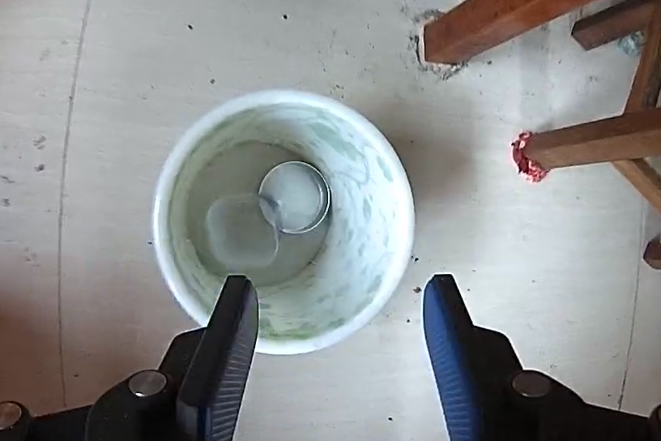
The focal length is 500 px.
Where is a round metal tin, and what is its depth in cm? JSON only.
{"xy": [296, 196], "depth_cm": 49.0}
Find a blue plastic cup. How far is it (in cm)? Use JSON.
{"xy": [242, 245], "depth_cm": 45.9}
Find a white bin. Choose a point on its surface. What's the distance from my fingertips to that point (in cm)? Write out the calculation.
Where the fingertips would meet: pixel (342, 294), depth ~ 13.1 cm
White bin: pixel (384, 162), depth ~ 35.4 cm
Ahead = object depth - fingertip depth = 35.4 - 13.1 = 22.3 cm
Right of the fingertips ~ 2.9 cm
Down from the fingertips ~ -3.6 cm
Distance = sqrt(ahead**2 + right**2 + down**2) = sqrt(22.3**2 + 2.9**2 + (-3.6)**2) = 22.8 cm
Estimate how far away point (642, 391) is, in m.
0.650
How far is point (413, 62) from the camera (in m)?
0.561
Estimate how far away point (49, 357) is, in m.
0.421
